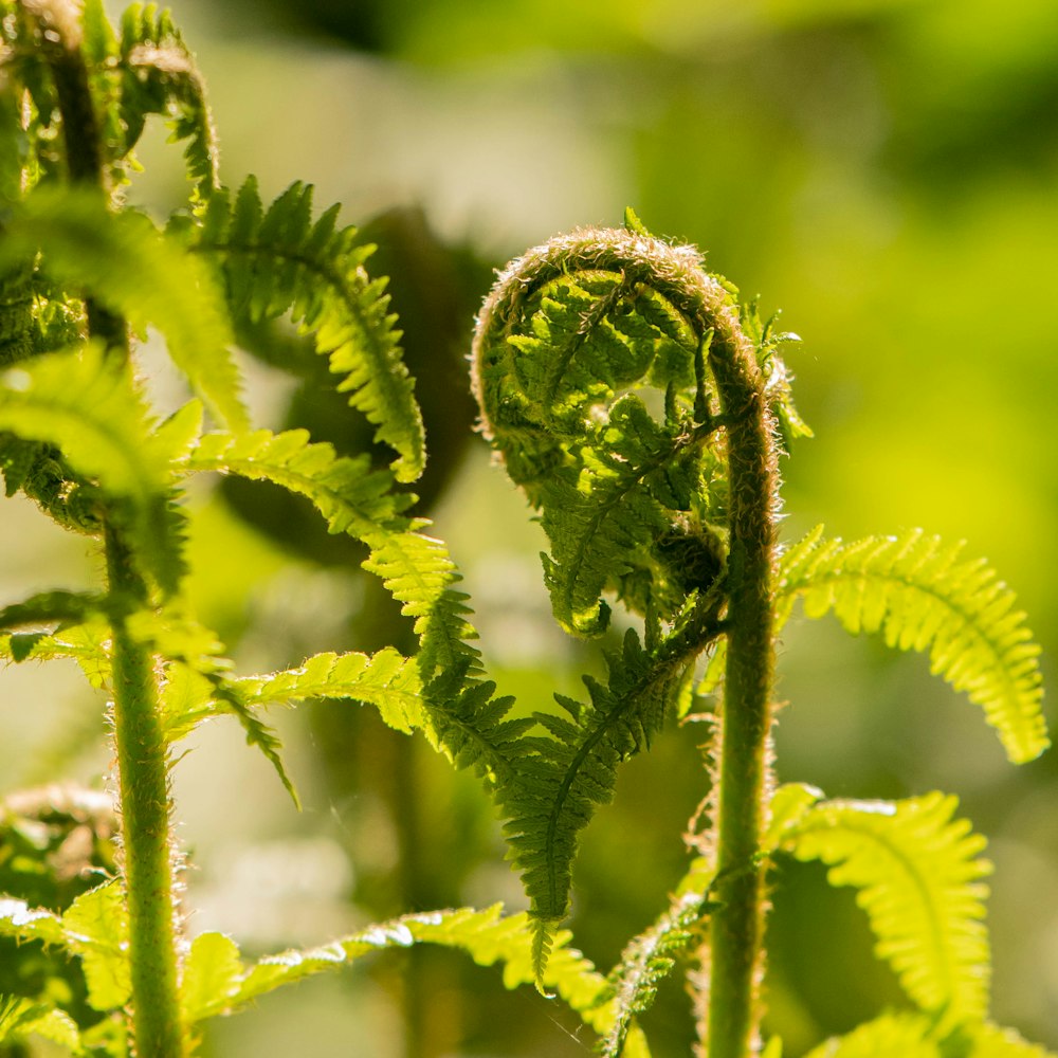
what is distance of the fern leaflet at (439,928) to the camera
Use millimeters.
236mm
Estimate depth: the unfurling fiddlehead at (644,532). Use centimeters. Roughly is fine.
22cm
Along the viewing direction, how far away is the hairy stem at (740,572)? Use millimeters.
224mm
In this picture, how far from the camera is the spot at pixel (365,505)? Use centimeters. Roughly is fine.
21cm
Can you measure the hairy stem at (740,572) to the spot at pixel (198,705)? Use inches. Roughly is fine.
3in
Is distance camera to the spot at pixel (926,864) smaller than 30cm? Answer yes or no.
Yes
